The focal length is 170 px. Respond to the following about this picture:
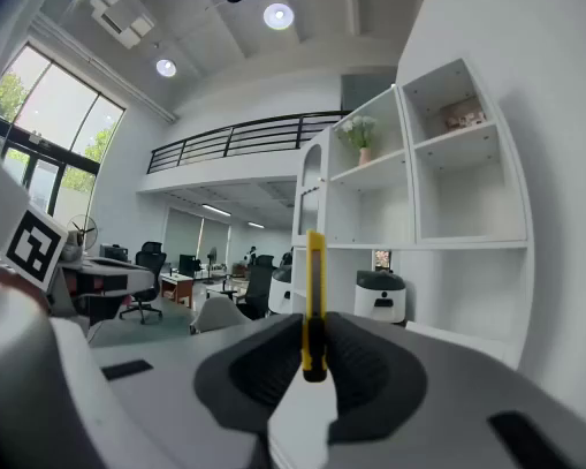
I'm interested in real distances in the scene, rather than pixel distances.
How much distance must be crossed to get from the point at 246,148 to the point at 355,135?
113.82 inches

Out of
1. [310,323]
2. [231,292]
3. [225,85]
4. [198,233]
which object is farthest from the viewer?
[198,233]

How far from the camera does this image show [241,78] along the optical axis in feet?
10.75

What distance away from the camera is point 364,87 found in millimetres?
2625

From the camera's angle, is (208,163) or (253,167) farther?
(208,163)

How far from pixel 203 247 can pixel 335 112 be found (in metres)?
5.48

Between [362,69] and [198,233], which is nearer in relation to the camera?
[362,69]

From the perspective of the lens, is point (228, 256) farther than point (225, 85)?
Yes

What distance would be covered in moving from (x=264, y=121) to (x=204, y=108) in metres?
1.93

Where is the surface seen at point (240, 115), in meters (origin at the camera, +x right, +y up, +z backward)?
(-1.161, 2.436, -3.175)

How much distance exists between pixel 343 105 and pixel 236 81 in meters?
2.70

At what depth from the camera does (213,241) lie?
5.87 meters

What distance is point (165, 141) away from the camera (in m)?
3.84

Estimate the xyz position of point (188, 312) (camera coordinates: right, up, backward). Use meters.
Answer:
(-1.929, -1.419, -2.877)

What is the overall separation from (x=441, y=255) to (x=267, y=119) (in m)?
3.45

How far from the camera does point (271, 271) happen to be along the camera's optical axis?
220.1 centimetres

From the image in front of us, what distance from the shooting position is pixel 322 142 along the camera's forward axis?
867 mm

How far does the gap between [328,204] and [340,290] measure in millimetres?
418

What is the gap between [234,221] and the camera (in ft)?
19.80

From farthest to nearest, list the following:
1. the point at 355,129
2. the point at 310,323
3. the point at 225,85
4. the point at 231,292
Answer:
the point at 225,85 → the point at 231,292 → the point at 355,129 → the point at 310,323

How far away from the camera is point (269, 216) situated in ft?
17.98

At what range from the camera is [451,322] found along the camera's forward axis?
692 mm

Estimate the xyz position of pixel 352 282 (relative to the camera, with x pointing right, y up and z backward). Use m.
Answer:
(0.303, -0.252, -0.847)
